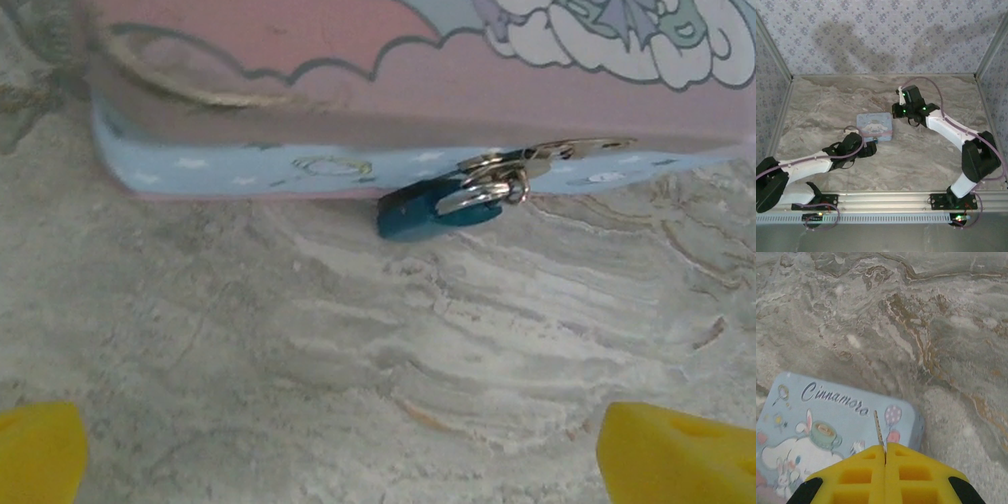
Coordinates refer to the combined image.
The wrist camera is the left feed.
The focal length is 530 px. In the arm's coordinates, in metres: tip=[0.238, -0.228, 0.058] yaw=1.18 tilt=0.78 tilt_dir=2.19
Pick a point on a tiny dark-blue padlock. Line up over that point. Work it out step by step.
Tiny dark-blue padlock: at (441, 206)
Going straight down, the gripper lands at: (253, 401)
Error right in the picture ≈ 0.035 m
Error up in the picture ≈ 0.047 m
Picture right, in the arm's axes = (cos(yaw), sin(yaw)) = (cos(1.18), sin(1.18)) = (0.381, 0.925)
Picture up, in the arm's axes = (-sin(yaw), cos(yaw)) = (-0.925, 0.381)
Move = error right × picture right + error up × picture up = 0.035 × (0.381, 0.925) + 0.047 × (-0.925, 0.381) = (-0.030, 0.050) m
New position = tip + move = (0.238, -0.228) + (-0.030, 0.050) = (0.208, -0.178) m
Length of the move = √((-0.030)² + 0.050²) = 0.058 m
Already lined up (within 0.02 m)? 0.058 ≥ 0.02, so no
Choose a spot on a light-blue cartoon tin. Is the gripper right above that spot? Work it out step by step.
Light-blue cartoon tin: at (340, 34)
Going straight down, the gripper lands at: (253, 401)
Error right in the picture ≈ -0.015 m, after correcting for the viewing angle (in raw pixels, the point is right of the landing spot)
Error up in the picture ≈ 0.055 m
Picture right, in the arm's axes = (cos(yaw), sin(yaw)) = (cos(1.18), sin(1.18)) = (0.381, 0.925)
Picture up, in the arm's axes = (-sin(yaw), cos(yaw)) = (-0.925, 0.381)
Move = error right × picture right + error up × picture up = -0.015 × (0.381, 0.925) + 0.055 × (-0.925, 0.381) = (-0.057, 0.007) m
New position = tip + move = (0.238, -0.228) + (-0.057, 0.007) = (0.181, -0.221) m
Length of the move = √((-0.057)² + 0.007²) = 0.057 m
Lined up (within 0.02 m)? 0.057 ≥ 0.02, so no
